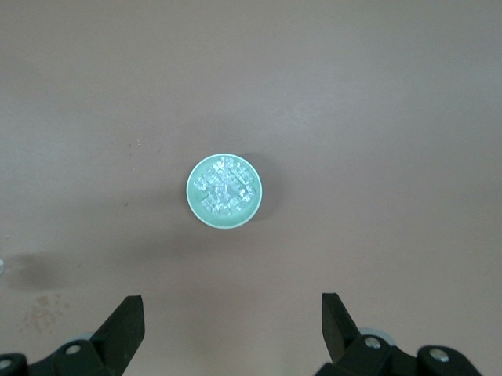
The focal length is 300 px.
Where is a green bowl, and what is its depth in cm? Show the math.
Position in the image: (218, 221)
Edges: (187, 191), (262, 191)
Apparent span = 262 − 187 = 75 px
Actual span ≈ 13.6 cm
Depth = focal length × actual span / apparent span = 300 × 13.6 / 75 = 54.4 cm
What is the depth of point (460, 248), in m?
0.60
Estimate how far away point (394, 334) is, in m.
0.63
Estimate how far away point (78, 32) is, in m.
0.55
